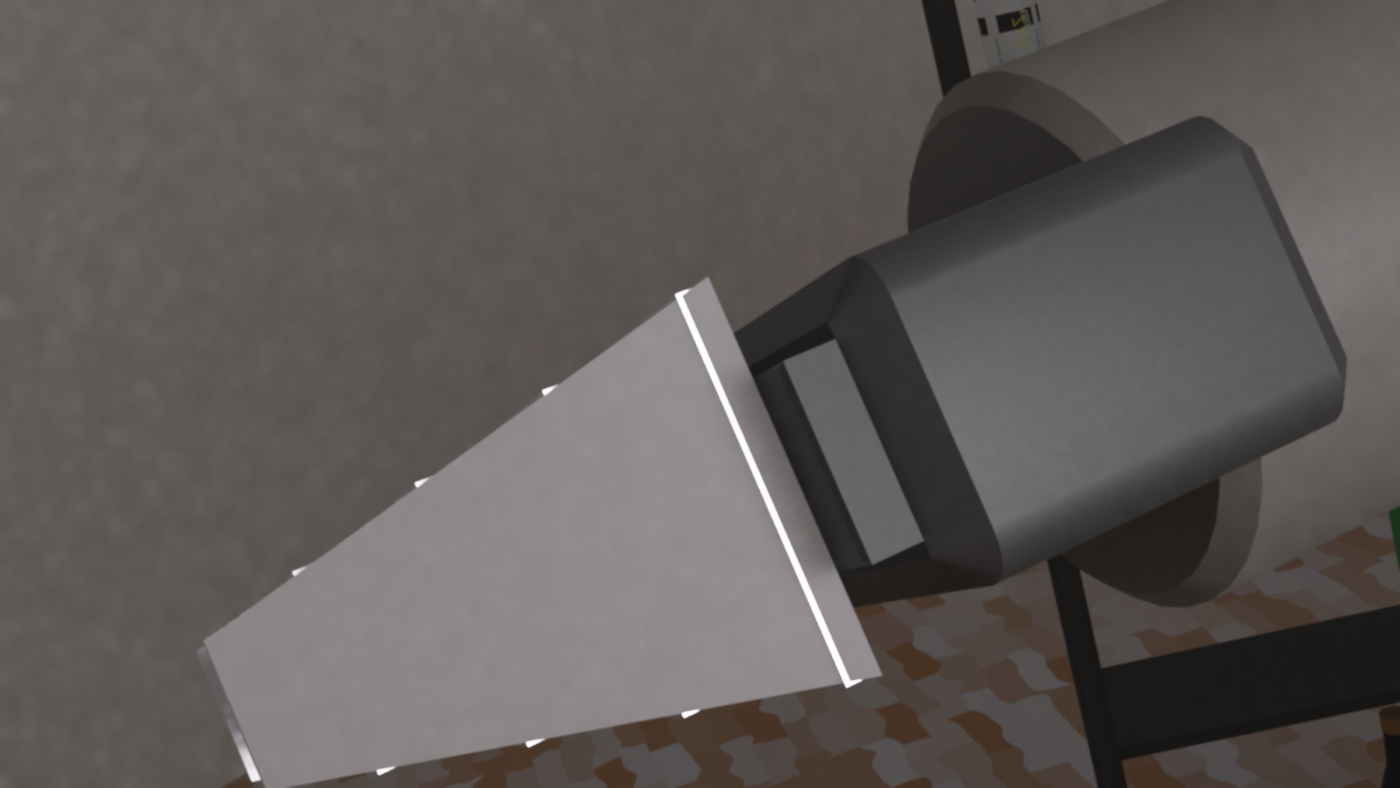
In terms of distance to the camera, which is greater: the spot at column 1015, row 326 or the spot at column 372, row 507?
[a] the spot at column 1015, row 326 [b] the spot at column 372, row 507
b
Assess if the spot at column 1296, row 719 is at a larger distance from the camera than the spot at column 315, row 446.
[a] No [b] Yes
a
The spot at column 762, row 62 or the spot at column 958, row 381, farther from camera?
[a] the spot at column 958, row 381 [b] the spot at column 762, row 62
b
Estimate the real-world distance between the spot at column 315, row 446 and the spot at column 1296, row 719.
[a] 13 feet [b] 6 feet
b
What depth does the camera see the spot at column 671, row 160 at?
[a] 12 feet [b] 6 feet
a
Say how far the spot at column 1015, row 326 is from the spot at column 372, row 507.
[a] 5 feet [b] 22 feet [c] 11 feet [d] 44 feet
c
